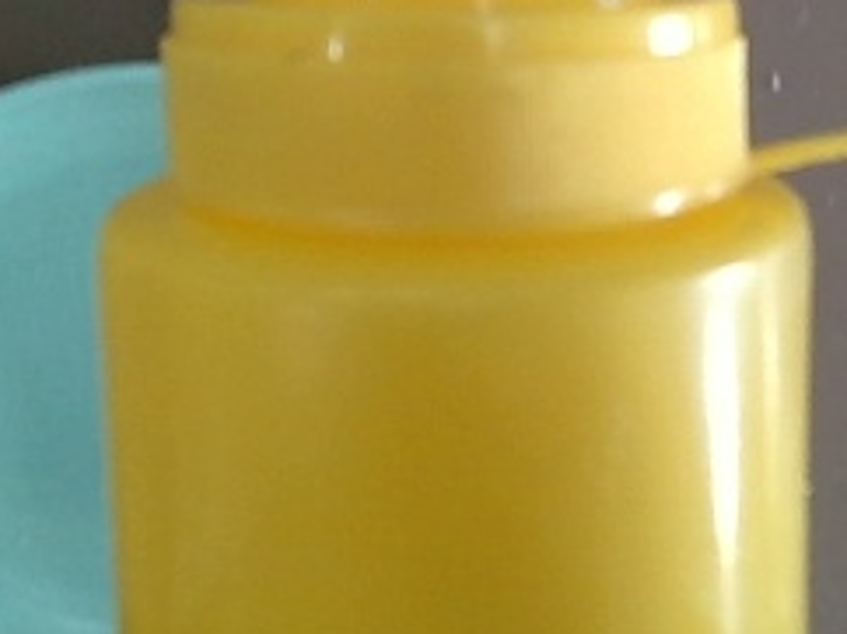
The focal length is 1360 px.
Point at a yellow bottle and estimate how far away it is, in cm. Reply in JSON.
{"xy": [460, 288], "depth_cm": 7.6}
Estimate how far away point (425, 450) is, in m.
0.078
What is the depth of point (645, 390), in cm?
8.1
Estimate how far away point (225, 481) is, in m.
0.080
